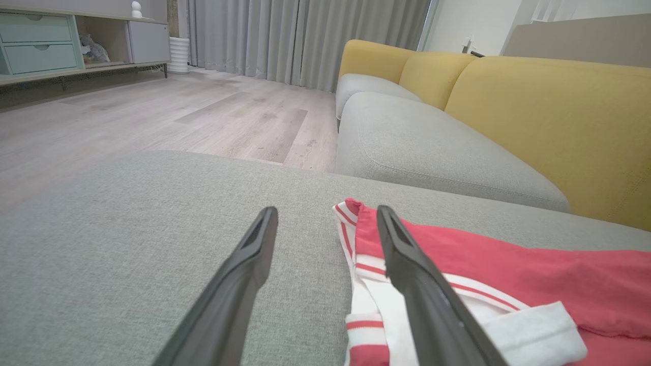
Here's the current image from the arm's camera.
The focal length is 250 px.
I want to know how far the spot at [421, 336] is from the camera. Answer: Roughly 0.06m.
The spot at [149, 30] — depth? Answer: Roughly 2.05m.
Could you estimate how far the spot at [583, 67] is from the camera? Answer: Roughly 0.72m.
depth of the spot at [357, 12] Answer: Roughly 3.02m.
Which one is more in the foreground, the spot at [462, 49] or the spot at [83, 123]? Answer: The spot at [83, 123].
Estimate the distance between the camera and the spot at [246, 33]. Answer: Roughly 3.17m.
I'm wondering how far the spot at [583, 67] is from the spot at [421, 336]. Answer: Roughly 1.11m.
